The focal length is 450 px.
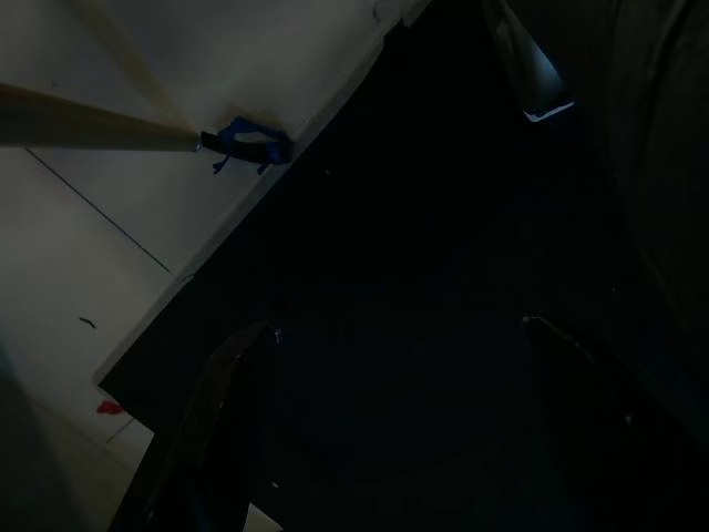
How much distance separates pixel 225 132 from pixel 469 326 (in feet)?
0.767

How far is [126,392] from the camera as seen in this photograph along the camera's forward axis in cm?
43.1

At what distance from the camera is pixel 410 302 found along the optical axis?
354 millimetres

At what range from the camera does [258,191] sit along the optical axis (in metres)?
0.333

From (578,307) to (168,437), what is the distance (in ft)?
1.090

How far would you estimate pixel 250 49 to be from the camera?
11.78 inches

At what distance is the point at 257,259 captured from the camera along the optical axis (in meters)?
0.357

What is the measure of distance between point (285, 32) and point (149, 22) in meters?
0.095

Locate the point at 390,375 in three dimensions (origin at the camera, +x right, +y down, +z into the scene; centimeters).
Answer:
(2.7, 9.4, 38.2)

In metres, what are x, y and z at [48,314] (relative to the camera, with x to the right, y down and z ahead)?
(-0.277, 0.045, 0.398)

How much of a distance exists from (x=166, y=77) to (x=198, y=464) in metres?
0.316

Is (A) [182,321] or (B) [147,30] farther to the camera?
(A) [182,321]

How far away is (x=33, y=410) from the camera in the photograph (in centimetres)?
45.3

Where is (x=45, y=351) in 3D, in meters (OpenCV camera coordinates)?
(-0.291, 0.082, 0.417)

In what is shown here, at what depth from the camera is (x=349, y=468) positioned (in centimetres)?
42.8

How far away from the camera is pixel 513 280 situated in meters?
0.337

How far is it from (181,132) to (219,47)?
0.207 ft

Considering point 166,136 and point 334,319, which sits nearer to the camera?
point 166,136

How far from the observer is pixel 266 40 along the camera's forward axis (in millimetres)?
296

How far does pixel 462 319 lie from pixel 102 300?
30.3cm
